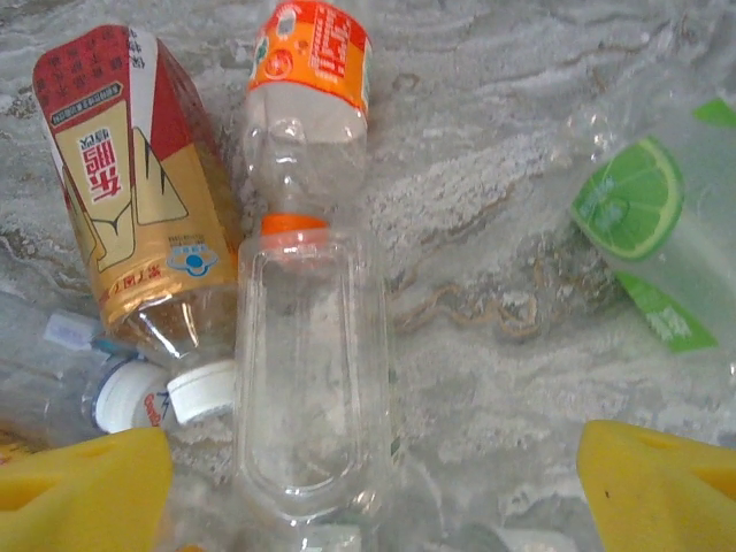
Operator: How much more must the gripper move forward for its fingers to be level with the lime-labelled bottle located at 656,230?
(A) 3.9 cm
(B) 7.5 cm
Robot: B
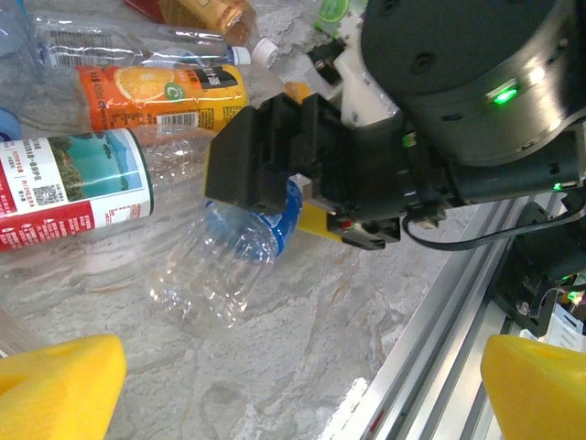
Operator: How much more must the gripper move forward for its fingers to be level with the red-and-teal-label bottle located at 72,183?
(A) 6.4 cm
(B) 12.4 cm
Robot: B
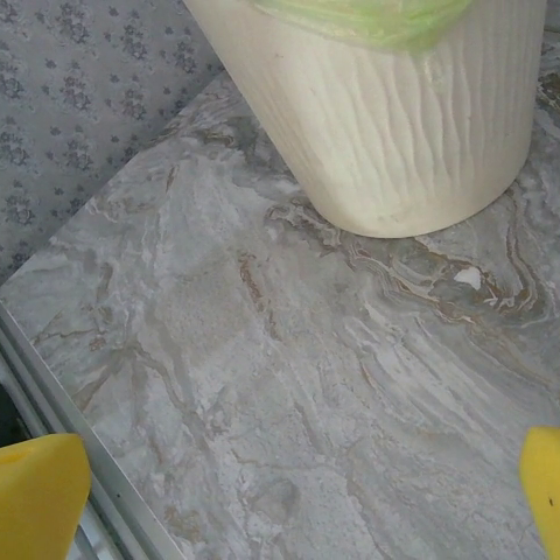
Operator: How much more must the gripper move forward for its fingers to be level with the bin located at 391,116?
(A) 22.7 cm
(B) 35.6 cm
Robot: A
